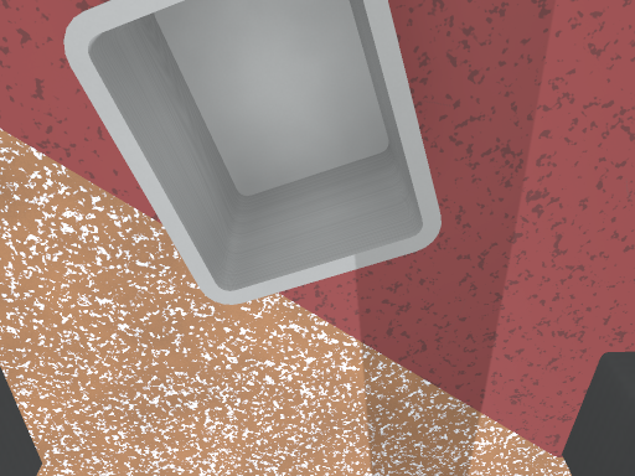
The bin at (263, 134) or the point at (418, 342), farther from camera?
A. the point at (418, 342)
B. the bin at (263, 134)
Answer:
A
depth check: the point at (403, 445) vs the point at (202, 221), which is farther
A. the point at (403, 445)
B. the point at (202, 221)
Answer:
A
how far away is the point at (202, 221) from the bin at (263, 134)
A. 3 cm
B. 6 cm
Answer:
B
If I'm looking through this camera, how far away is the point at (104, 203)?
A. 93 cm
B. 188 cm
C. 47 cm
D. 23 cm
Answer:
D
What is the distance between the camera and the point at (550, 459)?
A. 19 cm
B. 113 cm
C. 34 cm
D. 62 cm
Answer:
C
